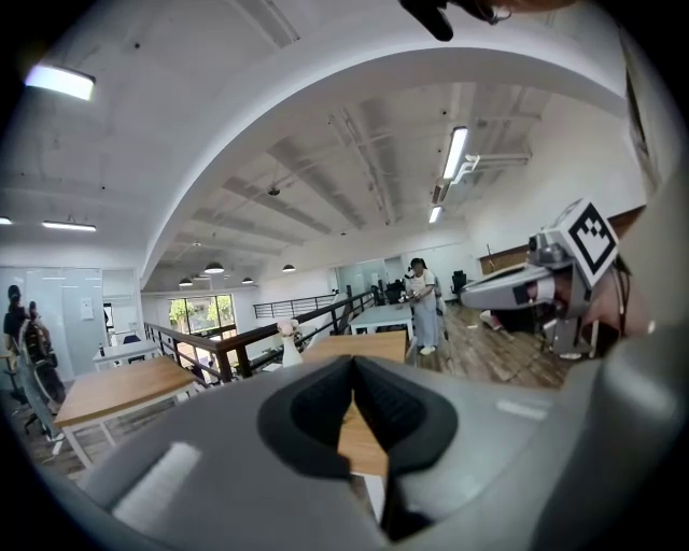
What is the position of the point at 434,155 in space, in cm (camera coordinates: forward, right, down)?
(257.3, 170.2, -237.4)

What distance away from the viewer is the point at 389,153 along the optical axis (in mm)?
2606

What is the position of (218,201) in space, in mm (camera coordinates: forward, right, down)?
(3182, -3225, -1812)

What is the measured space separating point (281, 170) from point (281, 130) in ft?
8.659

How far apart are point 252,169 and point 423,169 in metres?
3.622

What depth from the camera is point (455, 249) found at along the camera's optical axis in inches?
209.45

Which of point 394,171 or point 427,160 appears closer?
point 427,160

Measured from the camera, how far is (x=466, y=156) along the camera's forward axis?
6.048ft

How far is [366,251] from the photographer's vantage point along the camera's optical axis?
6.136m

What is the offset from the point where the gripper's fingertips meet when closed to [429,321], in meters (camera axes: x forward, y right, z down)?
(2.366, 1.323, 0.716)

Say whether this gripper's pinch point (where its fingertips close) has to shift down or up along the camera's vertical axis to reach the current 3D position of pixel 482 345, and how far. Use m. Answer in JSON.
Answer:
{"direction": "down", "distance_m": 1.034}

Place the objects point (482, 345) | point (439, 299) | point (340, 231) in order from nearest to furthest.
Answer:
point (482, 345) < point (439, 299) < point (340, 231)

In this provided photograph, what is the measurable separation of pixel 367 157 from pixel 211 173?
2.580 metres

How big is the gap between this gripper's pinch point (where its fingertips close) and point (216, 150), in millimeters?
1388

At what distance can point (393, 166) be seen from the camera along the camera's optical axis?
2998 millimetres

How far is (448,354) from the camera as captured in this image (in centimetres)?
204.8

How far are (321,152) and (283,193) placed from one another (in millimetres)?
1672

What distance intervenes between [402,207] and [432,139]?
293.8 centimetres

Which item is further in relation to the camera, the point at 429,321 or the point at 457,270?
the point at 457,270

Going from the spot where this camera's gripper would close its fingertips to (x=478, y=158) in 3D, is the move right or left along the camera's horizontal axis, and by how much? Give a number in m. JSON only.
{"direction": "right", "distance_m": 1.950}

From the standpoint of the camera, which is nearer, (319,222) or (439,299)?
(439,299)

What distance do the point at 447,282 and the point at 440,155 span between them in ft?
13.909

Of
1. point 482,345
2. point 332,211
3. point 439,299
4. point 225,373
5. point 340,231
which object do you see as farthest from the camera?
point 340,231

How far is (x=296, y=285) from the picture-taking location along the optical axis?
6653 mm

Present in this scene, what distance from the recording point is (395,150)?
2510mm

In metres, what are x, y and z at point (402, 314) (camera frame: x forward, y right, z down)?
(2.089, 0.719, 0.538)

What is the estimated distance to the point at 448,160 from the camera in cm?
199.8
